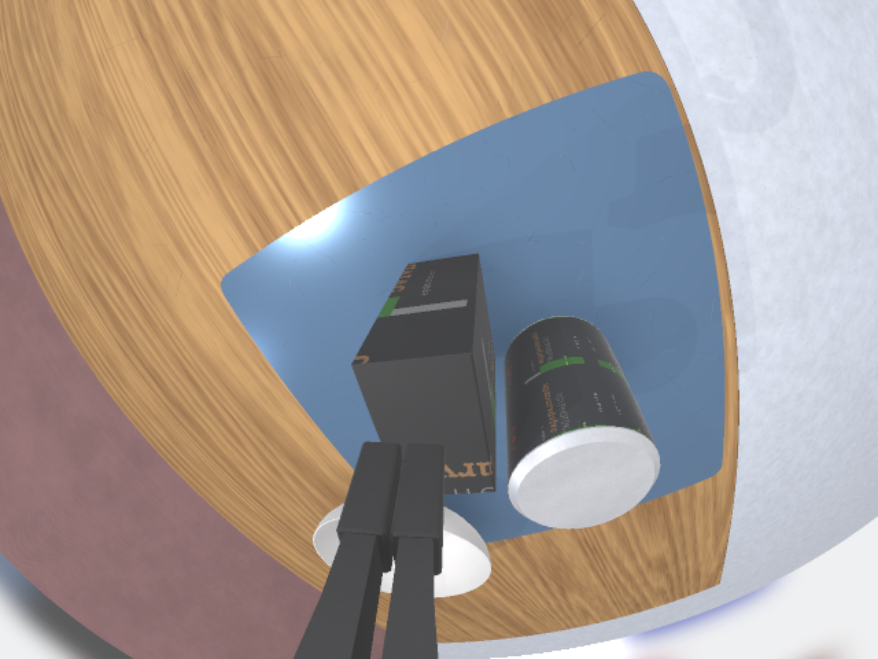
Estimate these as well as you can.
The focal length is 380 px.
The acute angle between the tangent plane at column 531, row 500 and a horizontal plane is 0 deg.
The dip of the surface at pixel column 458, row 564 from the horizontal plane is 51 deg.
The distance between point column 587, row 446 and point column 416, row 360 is 3 inches.
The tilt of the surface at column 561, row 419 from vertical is 0 deg.
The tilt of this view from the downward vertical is 29 deg.
